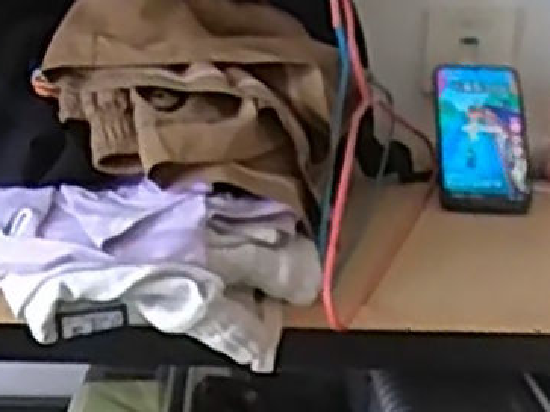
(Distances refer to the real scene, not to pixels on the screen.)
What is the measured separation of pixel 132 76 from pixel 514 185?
1.271ft

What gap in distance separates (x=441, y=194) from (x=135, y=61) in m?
0.334

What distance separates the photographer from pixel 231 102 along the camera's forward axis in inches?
30.36

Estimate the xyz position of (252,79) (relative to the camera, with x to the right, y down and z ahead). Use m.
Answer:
(-0.016, -0.087, 0.783)

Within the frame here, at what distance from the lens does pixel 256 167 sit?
2.589ft

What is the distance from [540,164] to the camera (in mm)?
1096

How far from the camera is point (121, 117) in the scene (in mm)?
771

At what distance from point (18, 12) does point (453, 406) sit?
457 millimetres

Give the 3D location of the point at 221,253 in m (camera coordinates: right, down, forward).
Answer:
(-0.034, 0.031, 0.718)

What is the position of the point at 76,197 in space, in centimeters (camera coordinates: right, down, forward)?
(-13.4, -0.6, 74.7)

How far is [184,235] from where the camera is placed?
0.700m

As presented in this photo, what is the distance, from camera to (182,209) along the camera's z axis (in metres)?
0.713

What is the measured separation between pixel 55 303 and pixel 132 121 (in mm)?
141

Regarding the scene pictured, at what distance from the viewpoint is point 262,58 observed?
2.701ft

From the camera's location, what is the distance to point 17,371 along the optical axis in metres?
0.973

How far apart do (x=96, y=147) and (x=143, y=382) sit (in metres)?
0.325

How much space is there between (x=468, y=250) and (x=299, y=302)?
220mm

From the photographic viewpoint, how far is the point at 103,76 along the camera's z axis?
2.572 feet
